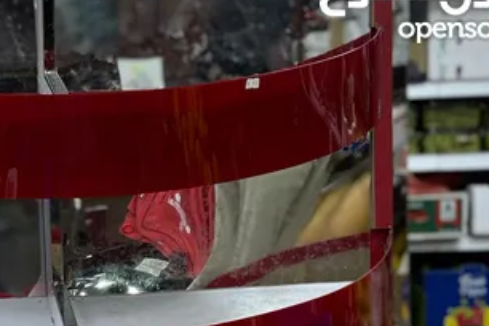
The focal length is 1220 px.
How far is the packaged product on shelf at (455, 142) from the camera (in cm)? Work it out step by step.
Edge pixels: (422, 142), (480, 142)
Actual span: about 18.2 cm
Span in pixels = 480 - 422 = 58 px
Distance = focal length * actual span / span in pixels = 1220 * 18.2 / 58 = 382.8 cm
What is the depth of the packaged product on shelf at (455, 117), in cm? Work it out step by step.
Edge pixels: (422, 117), (481, 117)
Actual span: about 18.2 cm
Span in pixels = 481 - 422 = 59 px
Distance = focal length * actual span / span in pixels = 1220 * 18.2 / 59 = 376.3 cm
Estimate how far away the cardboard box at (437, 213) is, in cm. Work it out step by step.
Edge pixels: (407, 216), (466, 216)
Actual span: about 18.7 cm
Span in pixels = 466 - 407 = 59 px
Distance = focal length * actual span / span in pixels = 1220 * 18.7 / 59 = 386.7 cm
